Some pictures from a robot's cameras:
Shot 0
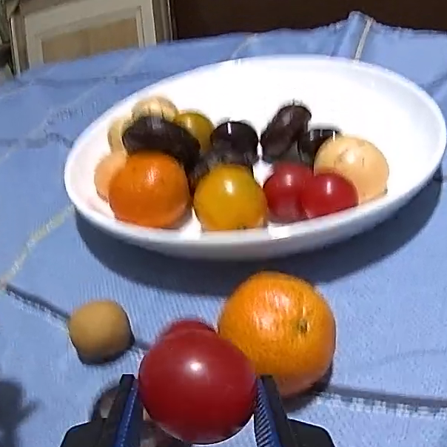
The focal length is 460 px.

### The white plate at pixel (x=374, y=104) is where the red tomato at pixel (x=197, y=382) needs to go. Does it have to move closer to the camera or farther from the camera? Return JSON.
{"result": "farther"}

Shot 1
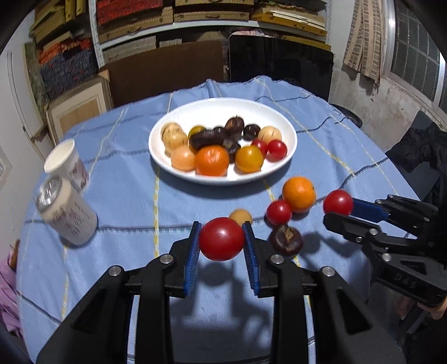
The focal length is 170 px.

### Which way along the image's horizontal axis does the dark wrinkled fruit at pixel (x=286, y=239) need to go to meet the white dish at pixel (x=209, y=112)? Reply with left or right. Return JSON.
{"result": "left"}

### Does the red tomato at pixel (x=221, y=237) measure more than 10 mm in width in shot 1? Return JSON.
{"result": true}

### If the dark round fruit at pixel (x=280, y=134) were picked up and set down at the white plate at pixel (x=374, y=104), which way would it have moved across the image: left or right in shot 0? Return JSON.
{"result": "right"}

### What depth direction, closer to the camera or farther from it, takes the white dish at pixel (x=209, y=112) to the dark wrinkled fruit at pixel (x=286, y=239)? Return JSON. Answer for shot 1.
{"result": "closer"}

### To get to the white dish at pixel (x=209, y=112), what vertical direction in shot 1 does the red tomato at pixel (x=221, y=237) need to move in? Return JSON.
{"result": "up"}

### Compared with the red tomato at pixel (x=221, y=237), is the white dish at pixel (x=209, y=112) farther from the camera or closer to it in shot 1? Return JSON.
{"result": "farther"}

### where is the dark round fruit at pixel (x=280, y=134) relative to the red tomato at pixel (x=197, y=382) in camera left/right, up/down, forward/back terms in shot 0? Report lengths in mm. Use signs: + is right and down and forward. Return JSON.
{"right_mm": 52, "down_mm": -114, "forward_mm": 170}

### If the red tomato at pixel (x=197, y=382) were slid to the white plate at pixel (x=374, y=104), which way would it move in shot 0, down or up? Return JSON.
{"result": "up"}

